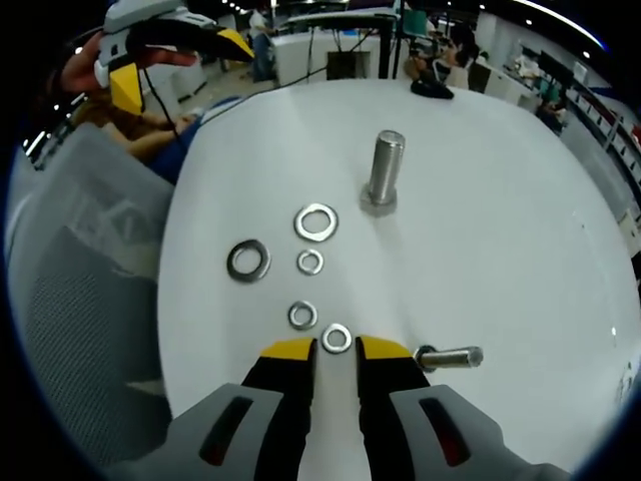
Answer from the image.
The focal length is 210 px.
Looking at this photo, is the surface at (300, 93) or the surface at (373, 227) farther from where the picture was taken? The surface at (300, 93)
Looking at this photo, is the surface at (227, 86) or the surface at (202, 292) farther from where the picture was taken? The surface at (227, 86)
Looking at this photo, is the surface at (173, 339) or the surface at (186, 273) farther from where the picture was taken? The surface at (186, 273)
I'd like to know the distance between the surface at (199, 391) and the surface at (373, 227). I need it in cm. 18.2 cm
